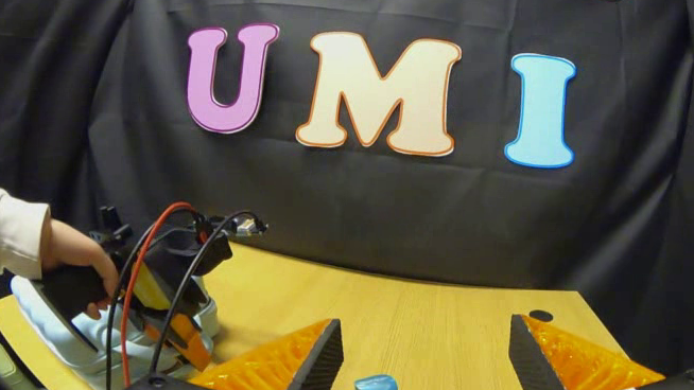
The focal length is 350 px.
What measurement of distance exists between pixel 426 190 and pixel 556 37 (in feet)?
1.820

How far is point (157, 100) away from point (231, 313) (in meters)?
0.728

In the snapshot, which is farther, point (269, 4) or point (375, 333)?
point (269, 4)

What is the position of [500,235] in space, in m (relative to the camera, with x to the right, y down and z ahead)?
(0.347, 0.111, 0.721)

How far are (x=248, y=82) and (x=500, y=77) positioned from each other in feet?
2.016

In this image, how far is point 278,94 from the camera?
79.5 centimetres

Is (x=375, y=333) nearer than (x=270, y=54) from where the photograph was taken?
Yes

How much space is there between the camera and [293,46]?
0.774m

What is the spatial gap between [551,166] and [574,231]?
197 mm

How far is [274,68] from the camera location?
0.790 meters

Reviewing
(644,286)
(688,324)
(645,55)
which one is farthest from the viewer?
(644,286)

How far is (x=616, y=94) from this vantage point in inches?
24.22

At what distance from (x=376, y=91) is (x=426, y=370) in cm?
65.4

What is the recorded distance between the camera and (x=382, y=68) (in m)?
0.744

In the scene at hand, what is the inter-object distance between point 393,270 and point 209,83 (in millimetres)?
732

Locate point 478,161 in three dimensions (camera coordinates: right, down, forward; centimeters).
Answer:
(28.9, -8.4, 71.3)

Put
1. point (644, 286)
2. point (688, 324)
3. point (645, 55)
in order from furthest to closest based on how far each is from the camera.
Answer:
point (644, 286) > point (645, 55) > point (688, 324)

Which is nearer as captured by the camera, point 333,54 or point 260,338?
point 260,338

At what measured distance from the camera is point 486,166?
709 millimetres

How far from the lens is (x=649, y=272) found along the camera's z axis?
63.9 cm

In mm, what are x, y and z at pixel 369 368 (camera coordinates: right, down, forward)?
(20, 317, 485)

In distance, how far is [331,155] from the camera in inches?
30.99

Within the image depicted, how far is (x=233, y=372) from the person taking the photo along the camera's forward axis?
0.105 meters
